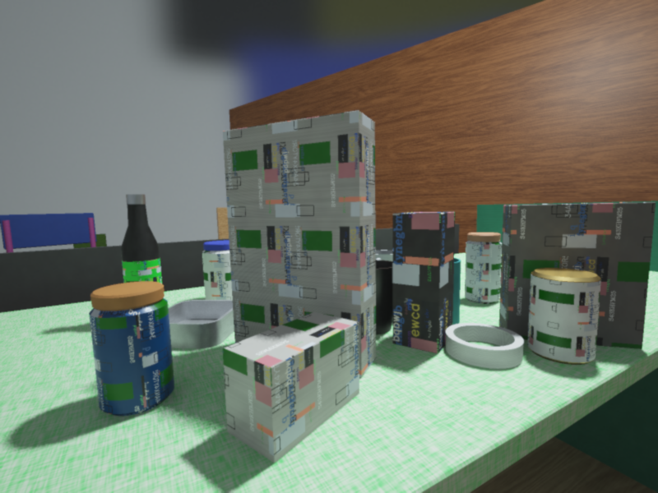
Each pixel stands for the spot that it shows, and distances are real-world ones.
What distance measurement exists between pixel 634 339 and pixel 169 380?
0.594 metres

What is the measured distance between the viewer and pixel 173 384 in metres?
0.363

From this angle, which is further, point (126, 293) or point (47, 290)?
point (47, 290)

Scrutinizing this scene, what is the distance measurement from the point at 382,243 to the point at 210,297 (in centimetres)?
77.5

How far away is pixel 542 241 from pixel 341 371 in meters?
0.346

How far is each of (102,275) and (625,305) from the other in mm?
1073

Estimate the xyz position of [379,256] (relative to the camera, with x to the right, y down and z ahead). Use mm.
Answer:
(131, 27, 863)

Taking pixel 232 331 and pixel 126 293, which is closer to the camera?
pixel 126 293

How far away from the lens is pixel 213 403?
0.348 m

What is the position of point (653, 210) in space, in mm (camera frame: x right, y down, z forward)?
(419, -46, 429)

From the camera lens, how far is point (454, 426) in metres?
0.302

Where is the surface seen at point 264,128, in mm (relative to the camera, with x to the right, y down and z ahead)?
(-79, -145, 408)

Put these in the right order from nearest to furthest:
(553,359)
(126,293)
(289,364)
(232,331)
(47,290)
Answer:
(289,364), (126,293), (553,359), (232,331), (47,290)

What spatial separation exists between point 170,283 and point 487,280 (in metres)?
0.818

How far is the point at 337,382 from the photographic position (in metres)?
0.325

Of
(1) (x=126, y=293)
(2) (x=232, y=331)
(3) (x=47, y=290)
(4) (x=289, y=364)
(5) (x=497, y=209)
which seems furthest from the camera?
(5) (x=497, y=209)

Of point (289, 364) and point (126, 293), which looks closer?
point (289, 364)

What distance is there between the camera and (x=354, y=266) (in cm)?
37.9

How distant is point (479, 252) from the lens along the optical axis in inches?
25.93

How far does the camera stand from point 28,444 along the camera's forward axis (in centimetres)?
29.2

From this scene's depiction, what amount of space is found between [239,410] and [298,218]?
0.215 metres

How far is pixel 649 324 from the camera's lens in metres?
0.539

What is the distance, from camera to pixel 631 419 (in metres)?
1.012
